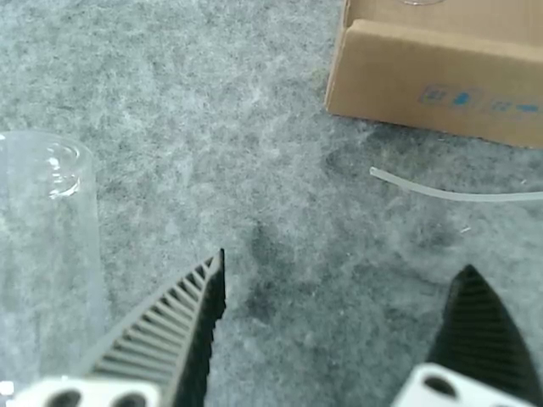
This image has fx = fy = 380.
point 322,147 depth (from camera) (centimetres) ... 15.3
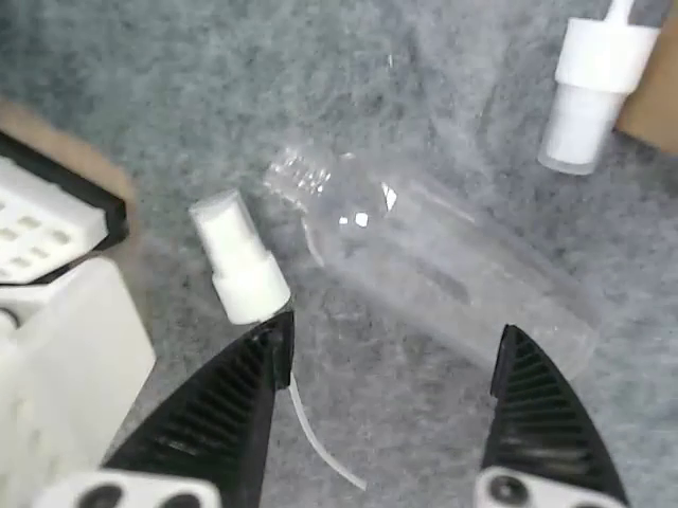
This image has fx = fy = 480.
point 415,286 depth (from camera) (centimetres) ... 18.6
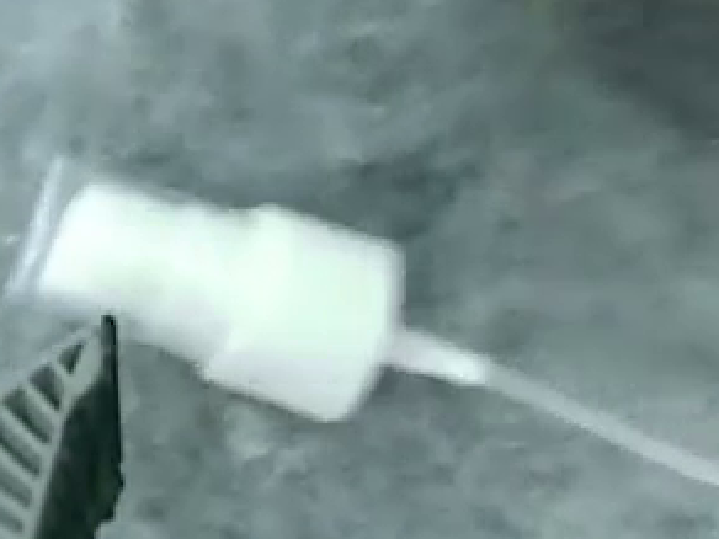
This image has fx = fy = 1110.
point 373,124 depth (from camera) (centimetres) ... 13.5
